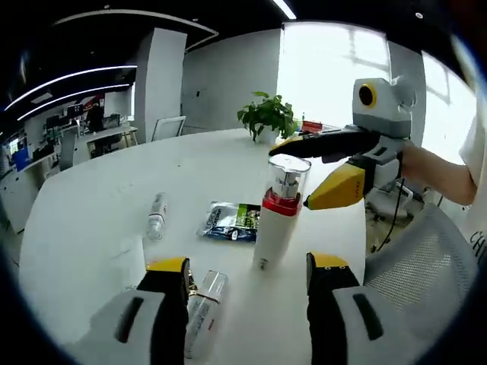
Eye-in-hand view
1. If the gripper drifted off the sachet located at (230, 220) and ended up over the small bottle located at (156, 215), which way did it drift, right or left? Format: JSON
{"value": "left"}
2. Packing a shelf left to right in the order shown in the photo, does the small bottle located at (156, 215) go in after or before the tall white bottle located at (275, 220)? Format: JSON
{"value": "before"}
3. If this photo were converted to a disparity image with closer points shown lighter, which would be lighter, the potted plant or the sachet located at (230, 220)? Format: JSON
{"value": "the sachet"}
